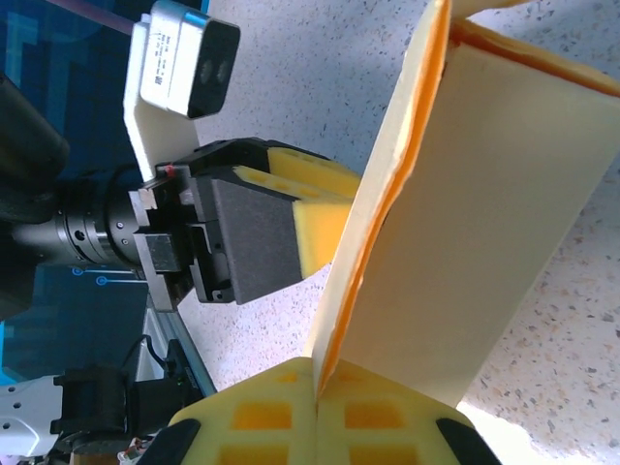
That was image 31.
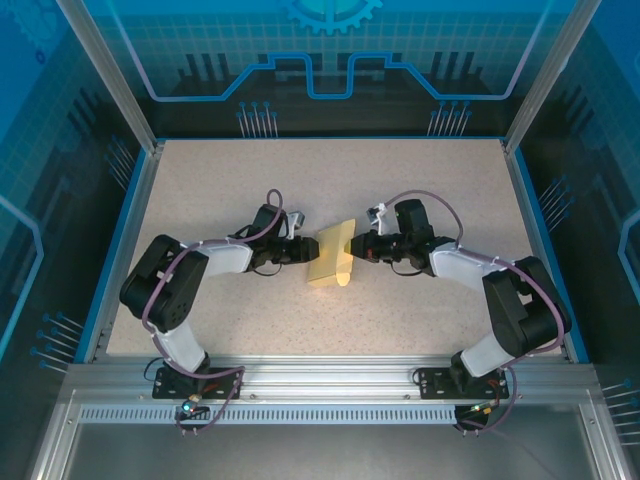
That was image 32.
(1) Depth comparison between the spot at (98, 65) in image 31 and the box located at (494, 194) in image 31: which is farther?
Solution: the spot at (98, 65) in image 31
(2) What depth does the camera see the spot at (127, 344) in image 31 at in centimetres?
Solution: 76.0 cm
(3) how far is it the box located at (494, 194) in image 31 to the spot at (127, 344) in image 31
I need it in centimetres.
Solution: 81.2 cm
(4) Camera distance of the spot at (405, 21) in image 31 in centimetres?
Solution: 22.5 cm
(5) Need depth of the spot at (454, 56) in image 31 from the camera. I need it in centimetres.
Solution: 8.7 cm
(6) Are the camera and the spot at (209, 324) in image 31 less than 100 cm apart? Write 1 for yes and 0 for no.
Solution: 1
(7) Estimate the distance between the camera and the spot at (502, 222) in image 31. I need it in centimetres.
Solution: 10.9 cm
